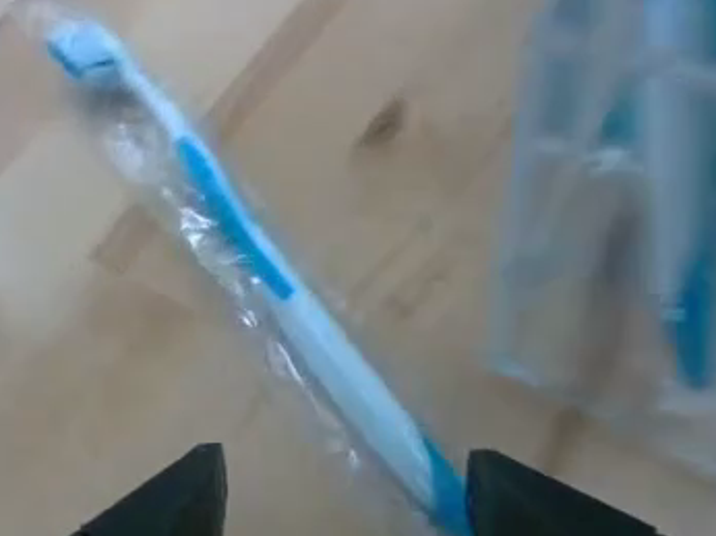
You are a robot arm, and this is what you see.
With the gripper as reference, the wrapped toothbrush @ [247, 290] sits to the left.
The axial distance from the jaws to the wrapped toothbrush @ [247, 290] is 0.057 m.
